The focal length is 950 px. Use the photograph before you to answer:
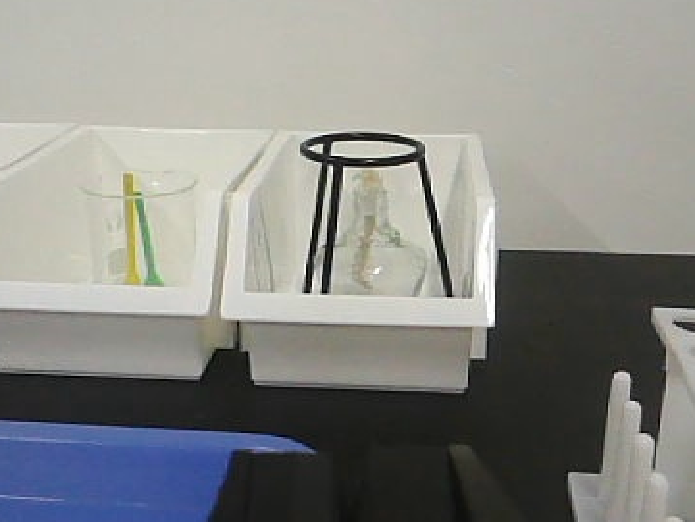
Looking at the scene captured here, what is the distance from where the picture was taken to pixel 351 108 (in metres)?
0.773

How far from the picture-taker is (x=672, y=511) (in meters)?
0.412

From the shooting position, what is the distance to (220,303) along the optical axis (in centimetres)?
54.5

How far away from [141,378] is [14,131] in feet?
0.930

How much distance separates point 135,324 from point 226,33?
12.05 inches

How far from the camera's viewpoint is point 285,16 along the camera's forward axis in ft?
2.476

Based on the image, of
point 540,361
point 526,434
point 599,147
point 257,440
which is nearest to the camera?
point 257,440

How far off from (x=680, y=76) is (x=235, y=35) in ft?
1.141

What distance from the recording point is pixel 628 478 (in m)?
0.385

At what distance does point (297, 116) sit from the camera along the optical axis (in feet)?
2.559

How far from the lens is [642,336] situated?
62.8cm

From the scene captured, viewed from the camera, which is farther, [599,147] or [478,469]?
[599,147]

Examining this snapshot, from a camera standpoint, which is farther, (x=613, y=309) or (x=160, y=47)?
(x=160, y=47)

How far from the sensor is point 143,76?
785 mm

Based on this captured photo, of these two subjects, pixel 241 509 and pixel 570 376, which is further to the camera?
pixel 570 376

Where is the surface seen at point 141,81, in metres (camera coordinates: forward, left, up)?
(0.786, 0.169, 0.147)

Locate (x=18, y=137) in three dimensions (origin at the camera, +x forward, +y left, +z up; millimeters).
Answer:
(751, 257, 96)

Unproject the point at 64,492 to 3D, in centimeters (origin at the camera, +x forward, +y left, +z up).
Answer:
(44.5, 13.1, -10.8)

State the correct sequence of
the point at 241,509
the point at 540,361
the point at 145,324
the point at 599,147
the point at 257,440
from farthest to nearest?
1. the point at 599,147
2. the point at 540,361
3. the point at 145,324
4. the point at 257,440
5. the point at 241,509

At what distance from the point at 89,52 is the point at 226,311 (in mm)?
358

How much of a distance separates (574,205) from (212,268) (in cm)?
35.8

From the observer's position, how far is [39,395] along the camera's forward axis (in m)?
0.554

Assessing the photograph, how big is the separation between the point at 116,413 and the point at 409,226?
0.222 meters
